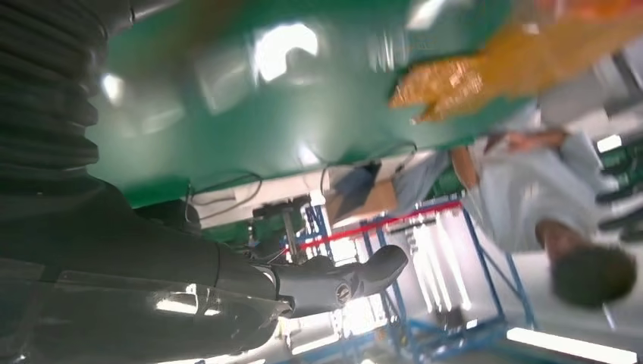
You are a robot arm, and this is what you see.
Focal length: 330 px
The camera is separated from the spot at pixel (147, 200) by 77.2 cm.
